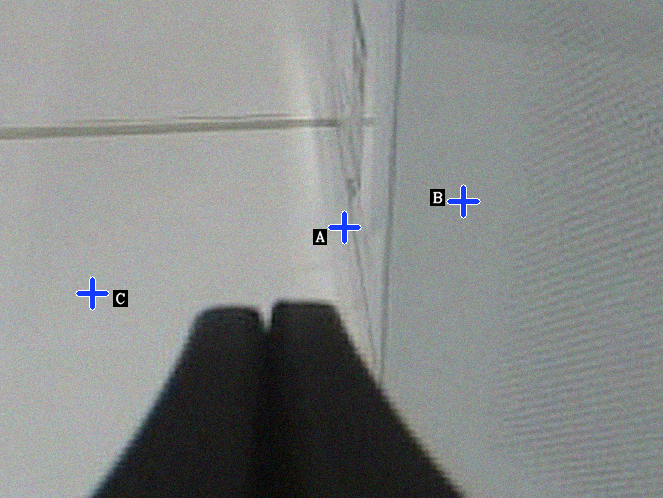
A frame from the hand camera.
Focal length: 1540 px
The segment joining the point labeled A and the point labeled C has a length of 3 inches.
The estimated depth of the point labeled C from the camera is 18 inches.
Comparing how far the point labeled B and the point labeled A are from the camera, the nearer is the point labeled B.
